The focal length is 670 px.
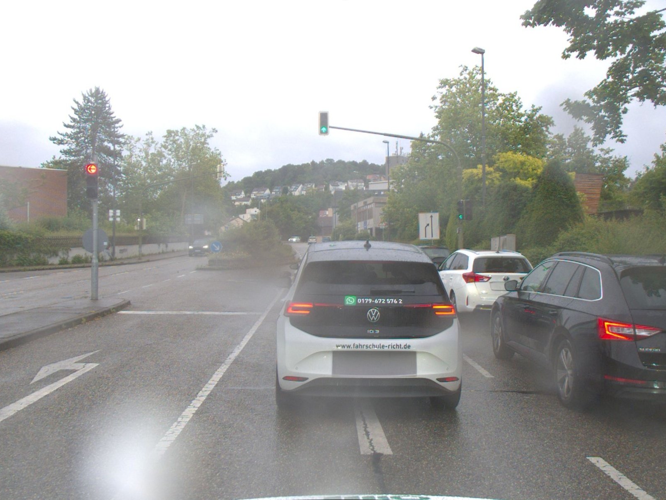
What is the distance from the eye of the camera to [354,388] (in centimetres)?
577

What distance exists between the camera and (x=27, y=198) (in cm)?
7676

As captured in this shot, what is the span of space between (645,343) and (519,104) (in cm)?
5483

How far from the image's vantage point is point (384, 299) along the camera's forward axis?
5867mm

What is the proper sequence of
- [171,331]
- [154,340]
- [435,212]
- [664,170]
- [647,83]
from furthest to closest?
[435,212]
[664,170]
[647,83]
[171,331]
[154,340]

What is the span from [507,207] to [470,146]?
2980 cm

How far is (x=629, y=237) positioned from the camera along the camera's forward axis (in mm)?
19925

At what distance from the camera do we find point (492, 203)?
102 feet

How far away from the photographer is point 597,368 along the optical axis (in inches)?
236

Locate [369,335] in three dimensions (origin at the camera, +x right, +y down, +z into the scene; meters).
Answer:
(0.31, 0.70, 5.78)

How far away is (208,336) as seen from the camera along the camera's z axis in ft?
36.8

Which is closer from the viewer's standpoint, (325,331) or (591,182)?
(325,331)

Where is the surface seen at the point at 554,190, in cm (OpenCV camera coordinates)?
(857, -220, 2585)

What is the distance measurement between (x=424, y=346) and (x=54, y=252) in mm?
42517

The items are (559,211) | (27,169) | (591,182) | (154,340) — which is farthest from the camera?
(27,169)

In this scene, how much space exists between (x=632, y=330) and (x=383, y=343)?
216cm

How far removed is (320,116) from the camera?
29175mm

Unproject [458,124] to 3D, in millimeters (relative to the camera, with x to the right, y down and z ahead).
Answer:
(10020, -9512, 53523)

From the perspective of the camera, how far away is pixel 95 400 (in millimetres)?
6693

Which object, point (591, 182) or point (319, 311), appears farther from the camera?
point (591, 182)

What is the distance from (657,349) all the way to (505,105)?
179 feet

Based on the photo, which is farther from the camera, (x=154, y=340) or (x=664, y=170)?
(x=664, y=170)

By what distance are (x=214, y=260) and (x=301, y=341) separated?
1196 inches
